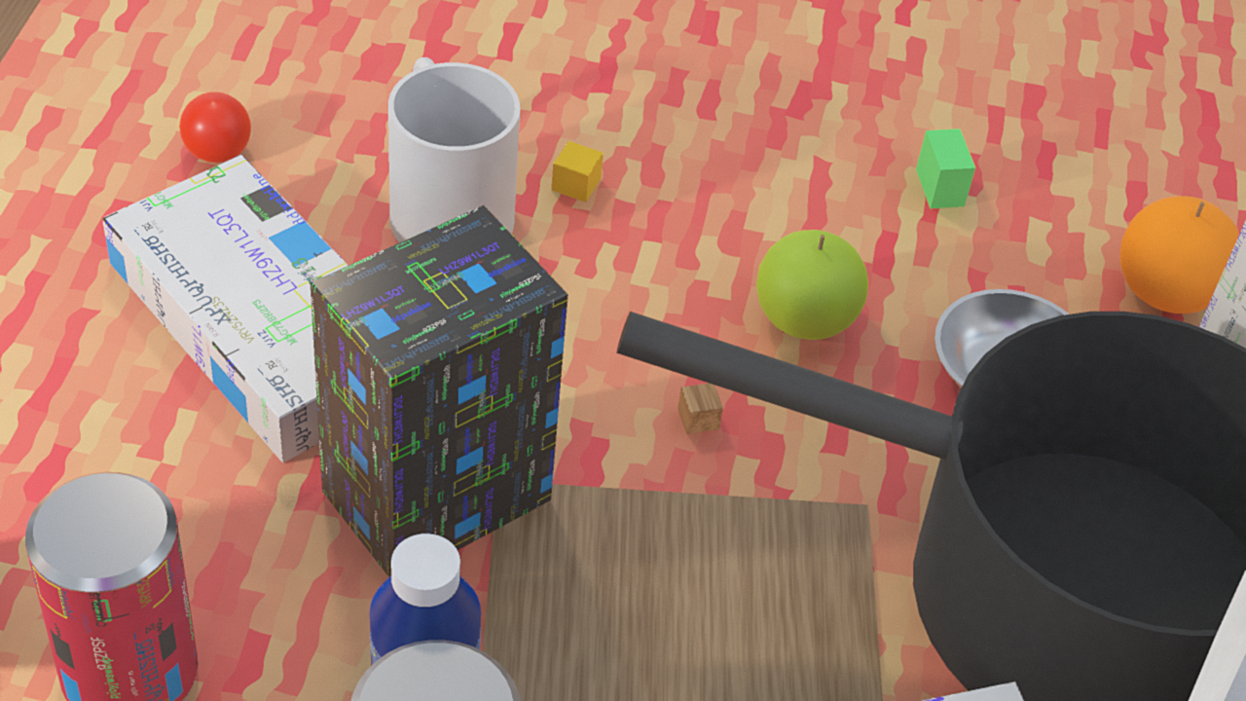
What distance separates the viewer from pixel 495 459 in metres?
0.995

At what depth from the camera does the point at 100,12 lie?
129.6 centimetres

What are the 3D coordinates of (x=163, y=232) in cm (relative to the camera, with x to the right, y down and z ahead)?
(-25.9, -6.7, 111.5)

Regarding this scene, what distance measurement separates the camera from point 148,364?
1.101 meters

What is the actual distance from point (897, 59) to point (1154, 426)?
361 millimetres

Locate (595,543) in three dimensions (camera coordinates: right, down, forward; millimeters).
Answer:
(-15, 102, 1042)

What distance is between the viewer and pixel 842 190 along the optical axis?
4.063 ft

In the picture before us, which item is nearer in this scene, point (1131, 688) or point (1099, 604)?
point (1131, 688)

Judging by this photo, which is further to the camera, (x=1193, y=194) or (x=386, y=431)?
(x=1193, y=194)

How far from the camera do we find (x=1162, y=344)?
1034 millimetres

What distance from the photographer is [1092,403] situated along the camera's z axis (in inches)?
42.28

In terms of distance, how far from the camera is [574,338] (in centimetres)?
113.8

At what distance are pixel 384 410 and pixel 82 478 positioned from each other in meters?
0.139

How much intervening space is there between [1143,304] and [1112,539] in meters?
0.188

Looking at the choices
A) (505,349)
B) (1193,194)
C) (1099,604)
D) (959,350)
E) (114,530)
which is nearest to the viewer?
(114,530)

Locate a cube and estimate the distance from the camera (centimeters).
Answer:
(576, 171), 119.8 centimeters

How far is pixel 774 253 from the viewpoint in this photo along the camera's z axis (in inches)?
44.37

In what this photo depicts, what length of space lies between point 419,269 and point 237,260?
204 millimetres
